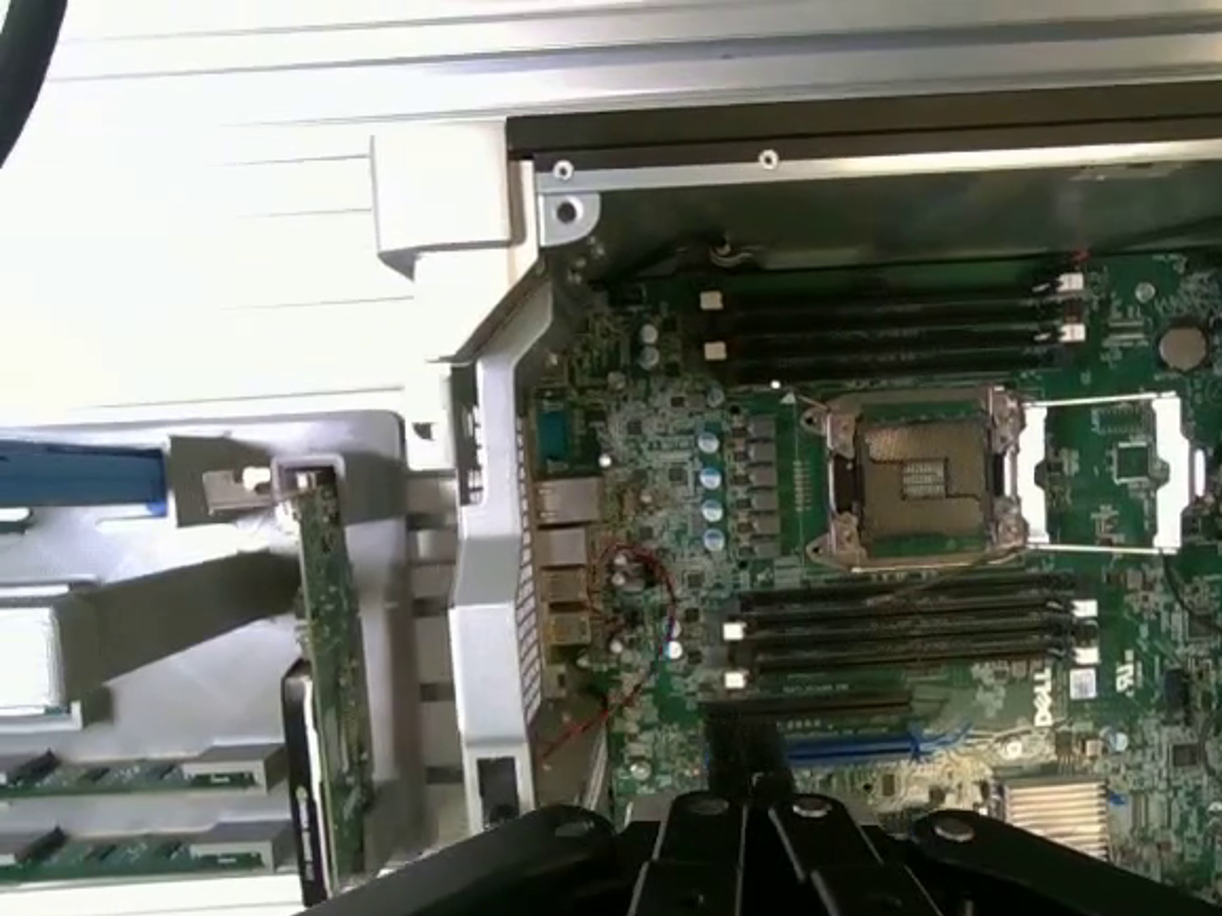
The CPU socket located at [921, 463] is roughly 81mm across.
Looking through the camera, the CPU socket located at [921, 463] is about 356mm away.
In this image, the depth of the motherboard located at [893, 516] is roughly 358mm.
